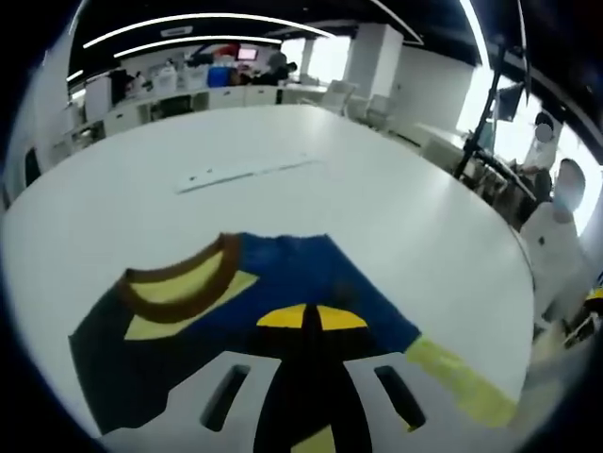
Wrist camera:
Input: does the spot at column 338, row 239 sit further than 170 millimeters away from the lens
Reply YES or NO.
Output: YES
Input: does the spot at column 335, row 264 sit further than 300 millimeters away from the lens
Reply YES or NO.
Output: NO
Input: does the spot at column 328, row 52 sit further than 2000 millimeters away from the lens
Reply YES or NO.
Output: YES
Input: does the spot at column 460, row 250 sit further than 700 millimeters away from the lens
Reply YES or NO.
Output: NO
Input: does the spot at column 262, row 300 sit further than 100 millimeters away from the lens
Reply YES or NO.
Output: YES
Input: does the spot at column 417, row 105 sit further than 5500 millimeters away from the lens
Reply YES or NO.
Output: NO
